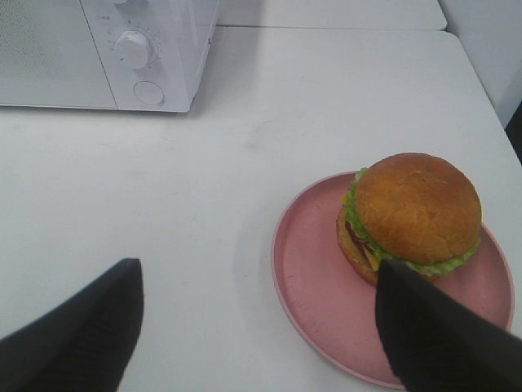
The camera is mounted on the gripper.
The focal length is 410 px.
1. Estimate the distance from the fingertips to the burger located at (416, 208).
22.0 cm
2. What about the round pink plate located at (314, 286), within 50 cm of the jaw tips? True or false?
True
